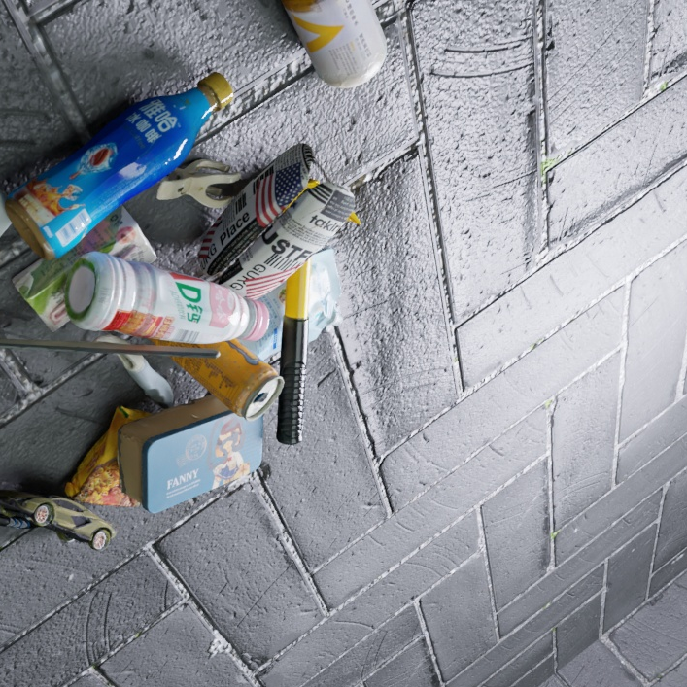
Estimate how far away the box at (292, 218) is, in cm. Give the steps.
Edge pixels: (204, 278), (329, 181)
Real size ~ 15.0 cm
Size in pixels = sqrt((329 - 204)**2 + (278 - 181)**2) = 158 px
Focal length ~ 890 px
Distance = focal length * real size / size in pixels = 890 * 15.0 / 158 = 84.5 cm
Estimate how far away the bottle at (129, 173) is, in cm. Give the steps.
Edge pixels: (20, 236), (229, 83)
Real size ~ 21.8 cm
Size in pixels = sqrt((229 - 20)**2 + (236 - 83)**2) = 259 px
Distance = focal length * real size / size in pixels = 890 * 21.8 / 259 = 74.9 cm
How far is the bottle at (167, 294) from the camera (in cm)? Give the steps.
Edge pixels: (65, 286), (270, 316)
Real size ~ 18.8 cm
Size in pixels = sqrt((270 - 65)**2 + (316 - 286)**2) = 207 px
Distance = focal length * real size / size in pixels = 890 * 18.8 / 207 = 80.8 cm
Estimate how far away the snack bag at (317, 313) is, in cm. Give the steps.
Edge pixels: (244, 346), (338, 268)
Real size ~ 13.5 cm
Size in pixels = sqrt((338 - 244)**2 + (346 - 268)**2) = 122 px
Distance = focal length * real size / size in pixels = 890 * 13.5 / 122 = 98.5 cm
